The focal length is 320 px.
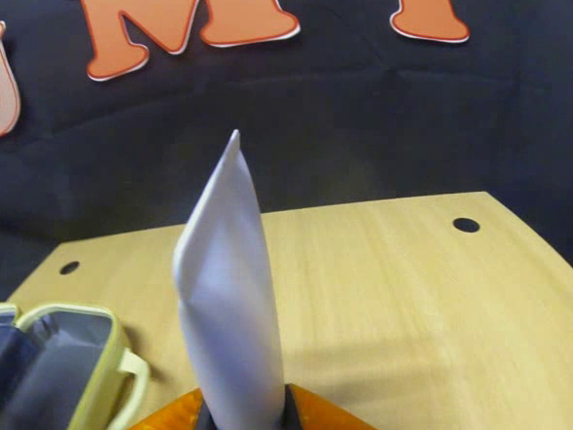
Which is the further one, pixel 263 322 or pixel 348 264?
pixel 348 264

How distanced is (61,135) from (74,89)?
0.117 meters

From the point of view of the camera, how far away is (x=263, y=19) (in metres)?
0.409

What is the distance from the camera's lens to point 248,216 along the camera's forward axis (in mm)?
99

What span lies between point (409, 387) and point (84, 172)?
2.314 feet

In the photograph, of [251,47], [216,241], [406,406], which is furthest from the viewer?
[251,47]

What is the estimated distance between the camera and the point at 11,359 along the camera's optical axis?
272 mm

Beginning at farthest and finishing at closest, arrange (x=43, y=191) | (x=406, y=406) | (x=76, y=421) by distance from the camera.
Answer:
(x=43, y=191), (x=406, y=406), (x=76, y=421)

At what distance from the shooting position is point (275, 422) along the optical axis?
0.101m

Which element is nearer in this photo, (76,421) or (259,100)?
(76,421)

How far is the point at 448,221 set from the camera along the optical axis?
567 millimetres

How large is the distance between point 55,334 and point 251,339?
19.30 inches

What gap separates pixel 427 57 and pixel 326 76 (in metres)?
0.199

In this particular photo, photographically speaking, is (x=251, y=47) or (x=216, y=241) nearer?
(x=216, y=241)

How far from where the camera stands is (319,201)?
65.7 cm

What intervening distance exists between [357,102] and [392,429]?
21.40 inches

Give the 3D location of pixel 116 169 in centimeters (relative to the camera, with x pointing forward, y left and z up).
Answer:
(56.6, 34.0, 11.5)

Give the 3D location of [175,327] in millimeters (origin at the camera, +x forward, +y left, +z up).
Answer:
(408, 160, -185)

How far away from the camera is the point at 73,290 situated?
1.710 ft

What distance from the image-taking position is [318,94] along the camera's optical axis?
506 mm

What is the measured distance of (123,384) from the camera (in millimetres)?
290

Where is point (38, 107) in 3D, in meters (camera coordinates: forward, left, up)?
(0.440, 0.468, 0.267)

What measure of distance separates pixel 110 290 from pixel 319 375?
426 millimetres
